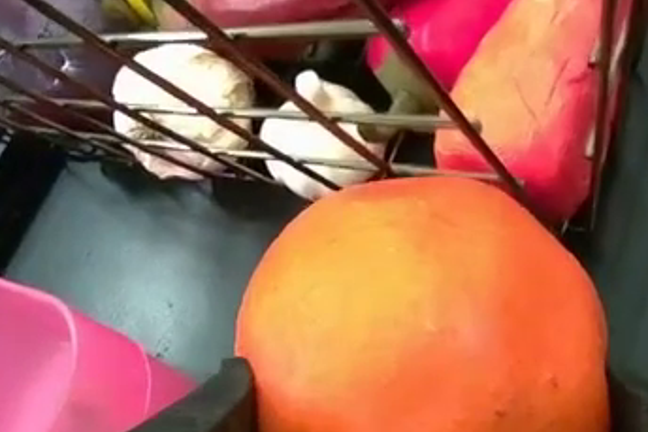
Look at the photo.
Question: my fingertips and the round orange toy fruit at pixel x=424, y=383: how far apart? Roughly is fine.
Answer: 2 cm, roughly.

